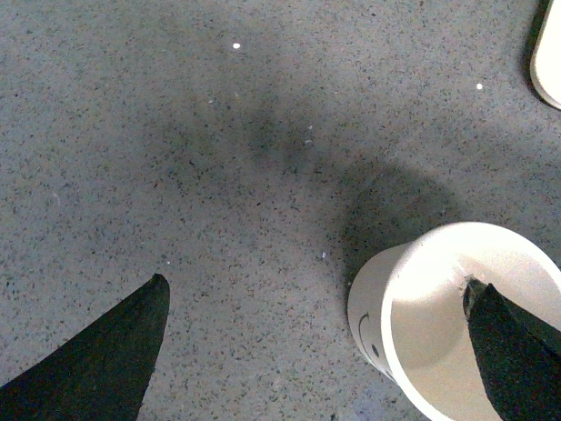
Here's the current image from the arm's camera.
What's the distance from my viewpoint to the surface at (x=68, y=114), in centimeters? Estimated at 26.3 centimeters.
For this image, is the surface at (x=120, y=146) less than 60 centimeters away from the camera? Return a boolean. True
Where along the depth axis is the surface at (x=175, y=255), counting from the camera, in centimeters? About 24.0 centimeters from the camera.
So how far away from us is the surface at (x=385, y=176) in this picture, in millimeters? Looks like 264 millimeters.
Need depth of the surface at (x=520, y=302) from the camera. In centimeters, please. It's about 18.5 centimeters away.
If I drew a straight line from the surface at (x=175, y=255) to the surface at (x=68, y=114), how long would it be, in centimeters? approx 13.4 centimeters
